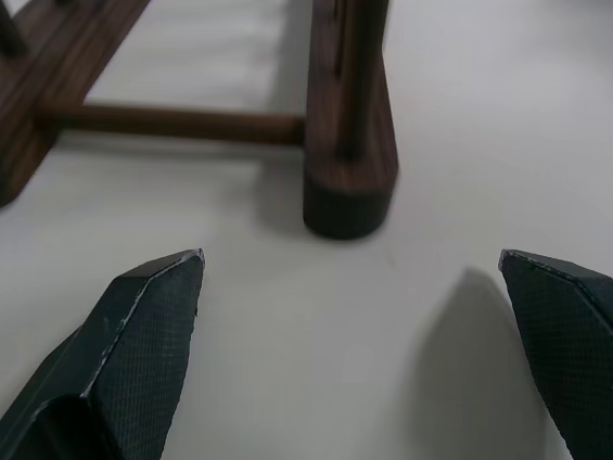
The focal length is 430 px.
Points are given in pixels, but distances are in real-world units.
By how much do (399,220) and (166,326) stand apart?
0.232ft

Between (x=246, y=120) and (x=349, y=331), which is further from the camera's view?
(x=246, y=120)

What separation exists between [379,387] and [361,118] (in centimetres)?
6.1

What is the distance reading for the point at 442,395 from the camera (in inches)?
3.61

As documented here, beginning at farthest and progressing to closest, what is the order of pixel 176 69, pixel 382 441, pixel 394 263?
pixel 176 69, pixel 394 263, pixel 382 441

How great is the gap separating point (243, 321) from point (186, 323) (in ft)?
0.048

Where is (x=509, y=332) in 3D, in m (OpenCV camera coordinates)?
(0.049, 0.025, 0.102)

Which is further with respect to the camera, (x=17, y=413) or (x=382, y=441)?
(x=382, y=441)

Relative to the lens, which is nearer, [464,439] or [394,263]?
[464,439]

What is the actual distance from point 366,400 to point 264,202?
61mm

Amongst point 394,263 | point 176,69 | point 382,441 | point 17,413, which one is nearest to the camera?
point 17,413

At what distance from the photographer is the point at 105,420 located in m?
0.058

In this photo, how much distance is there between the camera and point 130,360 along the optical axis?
0.065 m

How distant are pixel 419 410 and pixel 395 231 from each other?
48 mm

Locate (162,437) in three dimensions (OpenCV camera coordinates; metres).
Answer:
(-0.026, 0.037, 0.076)

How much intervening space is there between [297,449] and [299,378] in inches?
0.56

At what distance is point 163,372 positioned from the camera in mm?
76

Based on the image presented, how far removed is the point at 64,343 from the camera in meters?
0.082

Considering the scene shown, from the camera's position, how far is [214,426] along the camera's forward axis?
3.33 inches

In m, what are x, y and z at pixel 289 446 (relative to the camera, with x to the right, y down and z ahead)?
(-0.003, 0.042, 0.083)

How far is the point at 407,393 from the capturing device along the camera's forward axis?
0.091 m

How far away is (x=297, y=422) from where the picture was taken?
0.086 metres

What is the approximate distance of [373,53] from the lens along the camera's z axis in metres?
0.086
